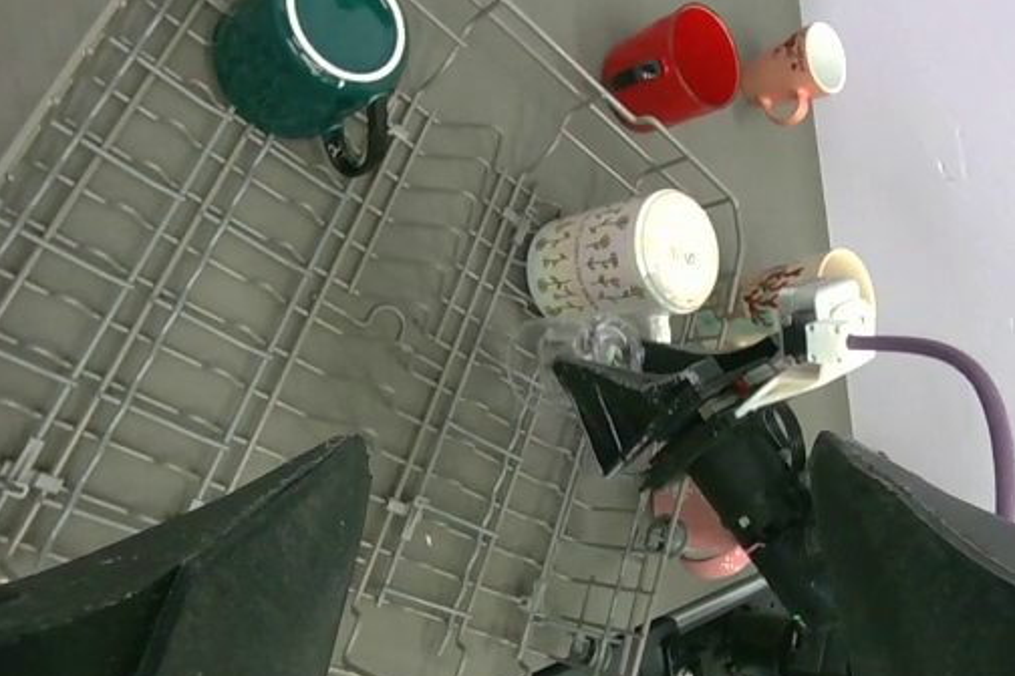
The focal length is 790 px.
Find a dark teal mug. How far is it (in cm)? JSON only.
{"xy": [311, 47], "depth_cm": 41.0}
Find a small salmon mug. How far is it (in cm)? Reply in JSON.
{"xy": [802, 69], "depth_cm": 75.7}
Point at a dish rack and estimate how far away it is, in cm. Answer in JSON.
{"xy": [176, 304], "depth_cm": 44.1}
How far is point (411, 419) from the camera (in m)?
0.533
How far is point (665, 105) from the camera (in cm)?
65.6
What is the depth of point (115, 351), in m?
0.421
